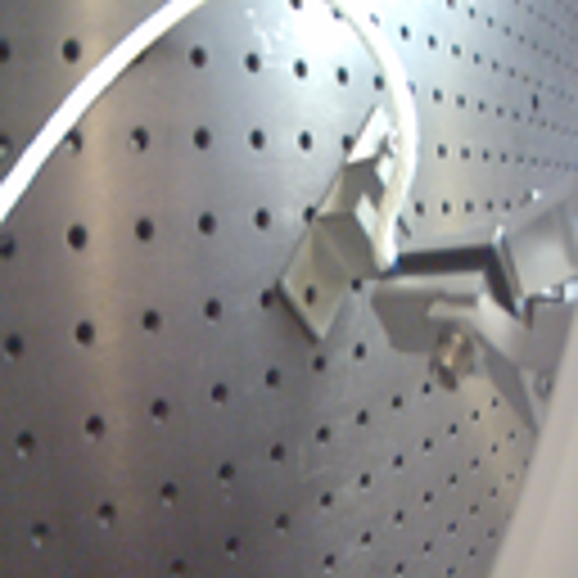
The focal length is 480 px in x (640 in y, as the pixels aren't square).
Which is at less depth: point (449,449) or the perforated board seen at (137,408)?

perforated board seen at (137,408)

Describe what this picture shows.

A white cable loops in front of a grey metal panel full of holes, with a bent bracket and some metal hardware on the right.

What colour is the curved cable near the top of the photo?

White

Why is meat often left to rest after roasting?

Resting helps the meat keep more of its juices when it is cut.

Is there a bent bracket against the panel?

Yes, a bent bracket sits against the panel.

